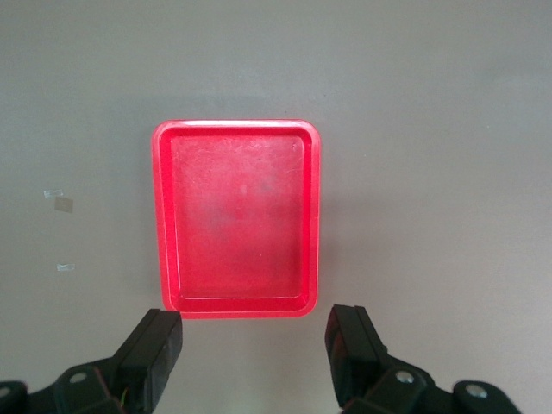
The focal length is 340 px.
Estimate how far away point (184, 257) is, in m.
0.582
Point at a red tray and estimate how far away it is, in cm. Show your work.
Location: (236, 183)
Edge pixels: (235, 121), (237, 317)
Size in the image = sqrt((237 - 235)^2 + (317 - 121)^2) = 196 px
Actual size ≈ 33.0 cm
Distance = focal length * actual size / size in the image = 340 * 33.0 / 196 = 57.2 cm
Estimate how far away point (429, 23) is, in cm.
51.9
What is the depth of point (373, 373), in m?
0.170
